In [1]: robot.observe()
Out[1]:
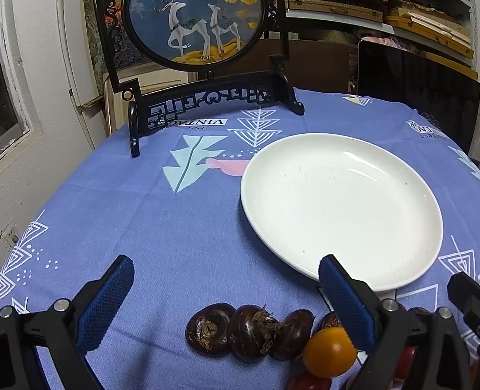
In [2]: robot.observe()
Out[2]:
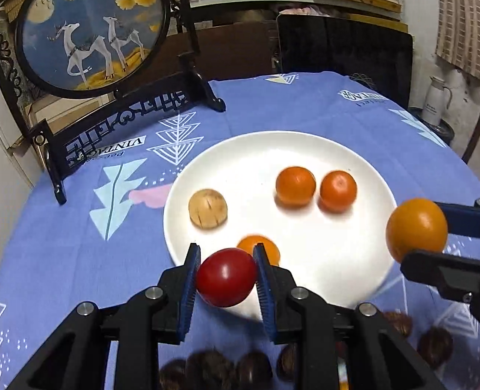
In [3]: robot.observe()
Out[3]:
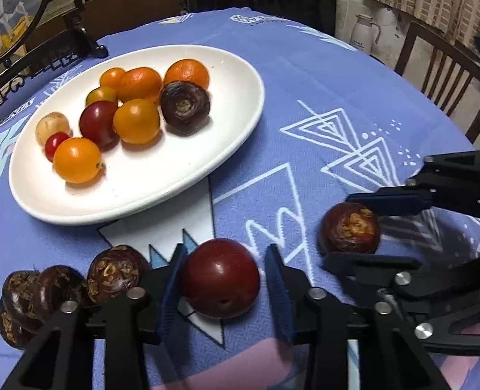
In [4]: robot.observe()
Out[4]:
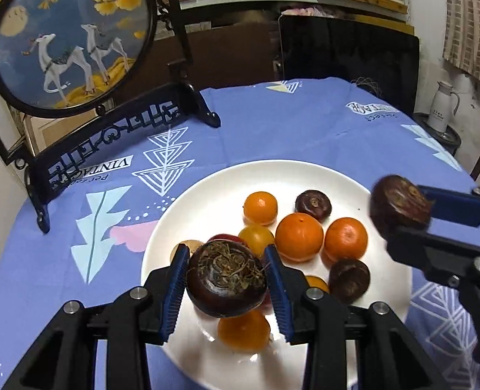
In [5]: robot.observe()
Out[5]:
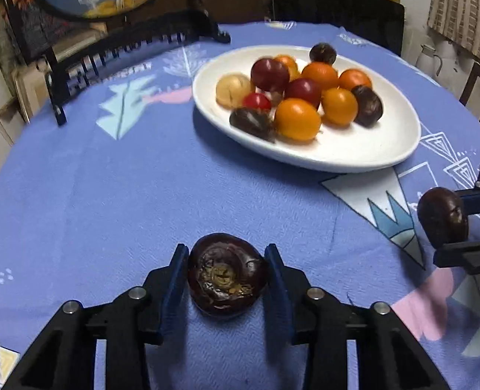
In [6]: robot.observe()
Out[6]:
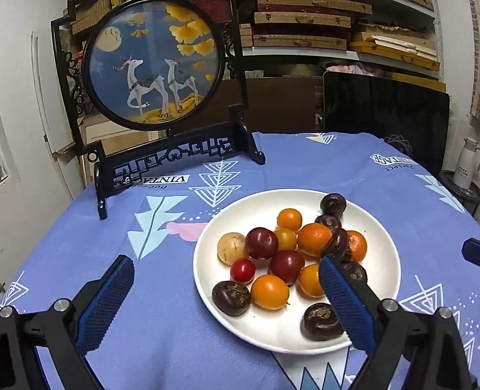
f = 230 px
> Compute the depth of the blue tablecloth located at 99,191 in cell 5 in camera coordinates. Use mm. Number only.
177
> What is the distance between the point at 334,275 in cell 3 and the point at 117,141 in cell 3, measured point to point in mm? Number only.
194
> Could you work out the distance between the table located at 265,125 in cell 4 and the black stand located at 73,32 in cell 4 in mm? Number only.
383
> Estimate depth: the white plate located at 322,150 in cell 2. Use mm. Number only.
298
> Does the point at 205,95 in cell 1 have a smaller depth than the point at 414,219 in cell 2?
No.
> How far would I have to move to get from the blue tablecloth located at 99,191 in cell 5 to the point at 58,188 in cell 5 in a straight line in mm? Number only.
64
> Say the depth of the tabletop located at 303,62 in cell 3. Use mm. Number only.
273
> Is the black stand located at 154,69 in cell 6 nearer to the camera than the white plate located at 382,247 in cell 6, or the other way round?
white plate
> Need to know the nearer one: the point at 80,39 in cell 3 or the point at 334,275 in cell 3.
point at 334,275 in cell 3
